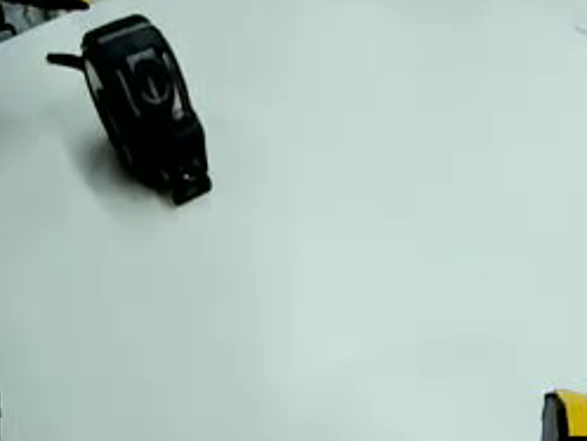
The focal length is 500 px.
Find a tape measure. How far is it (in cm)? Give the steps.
Location: (149, 100)
Edge pixels: (93, 29), (207, 191)
Size in the image = √((207 - 93)² + (191 - 29)²) = 198 px
Real size ≈ 10.8 cm
Depth = focal length × real size / size in the image = 500 × 10.8 / 198 = 27.3 cm
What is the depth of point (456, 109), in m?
0.30
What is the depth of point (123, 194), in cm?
26.6
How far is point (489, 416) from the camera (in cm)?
15.0
